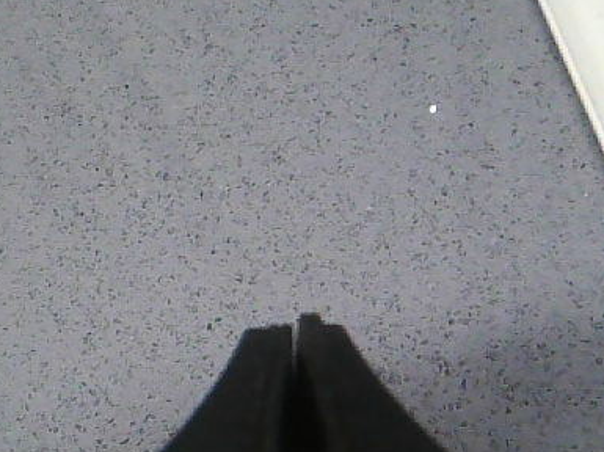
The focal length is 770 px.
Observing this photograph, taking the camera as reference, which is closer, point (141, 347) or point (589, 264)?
point (589, 264)

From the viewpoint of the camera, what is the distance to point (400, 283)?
13.92 inches

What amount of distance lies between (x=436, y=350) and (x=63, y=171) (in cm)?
22.6

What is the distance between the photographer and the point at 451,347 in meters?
0.337

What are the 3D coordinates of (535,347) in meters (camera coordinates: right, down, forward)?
(0.098, 0.051, 0.328)

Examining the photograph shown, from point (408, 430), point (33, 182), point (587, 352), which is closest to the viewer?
point (408, 430)

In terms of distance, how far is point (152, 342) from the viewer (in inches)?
14.57

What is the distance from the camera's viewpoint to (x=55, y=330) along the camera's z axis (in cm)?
38.5

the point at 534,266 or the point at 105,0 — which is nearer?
the point at 534,266

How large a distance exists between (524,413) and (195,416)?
0.255 metres

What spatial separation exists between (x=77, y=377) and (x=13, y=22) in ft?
0.792

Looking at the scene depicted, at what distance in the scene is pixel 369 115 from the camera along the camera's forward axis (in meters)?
0.395

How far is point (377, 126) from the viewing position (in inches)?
15.39

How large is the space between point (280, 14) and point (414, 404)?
0.231 meters

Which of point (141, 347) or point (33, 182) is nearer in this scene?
point (141, 347)

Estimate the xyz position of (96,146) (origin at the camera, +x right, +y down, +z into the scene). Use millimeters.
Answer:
(-115, -44, 427)

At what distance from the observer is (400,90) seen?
15.62 inches

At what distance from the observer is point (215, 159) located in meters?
0.405

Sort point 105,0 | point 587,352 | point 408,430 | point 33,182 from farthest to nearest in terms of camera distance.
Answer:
point 105,0, point 33,182, point 587,352, point 408,430

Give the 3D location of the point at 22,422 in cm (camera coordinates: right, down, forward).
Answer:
(-13.2, 9.3, 36.9)

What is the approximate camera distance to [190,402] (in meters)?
0.353

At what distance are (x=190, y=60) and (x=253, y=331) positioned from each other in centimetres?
34.0

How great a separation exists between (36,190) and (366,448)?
37.7 cm
